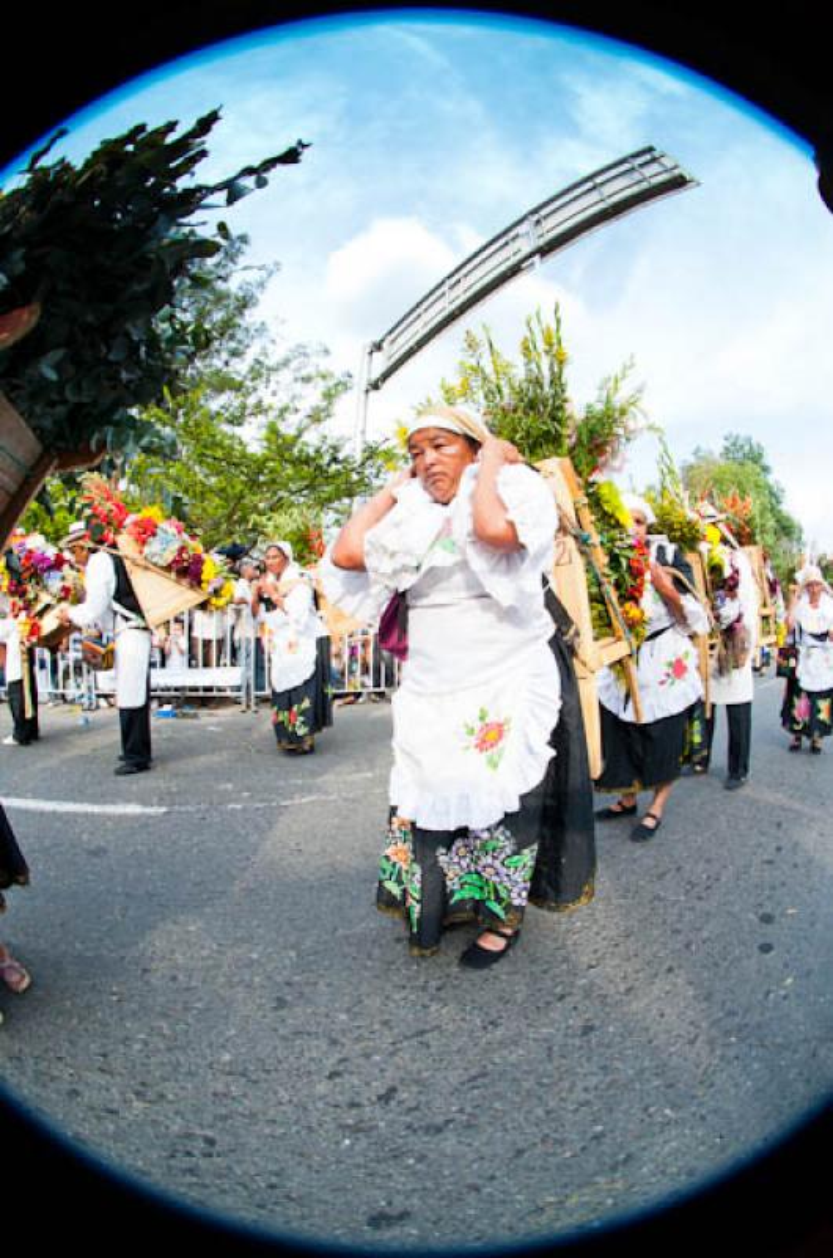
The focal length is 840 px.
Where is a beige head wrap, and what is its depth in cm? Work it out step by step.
Pixel: (450, 422)
Opposite edges: (415, 415), (488, 430)
Apparent span = sqrt((488 - 415)**2 + (430 - 415)**2) = 75 px
Physical span ~ 20.0 cm
Distance = focal length * physical span / apparent span = 840 * 20.0 / 75 = 224.0 cm
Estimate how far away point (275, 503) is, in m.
2.266
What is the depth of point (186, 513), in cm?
229.4
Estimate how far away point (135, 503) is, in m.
2.369
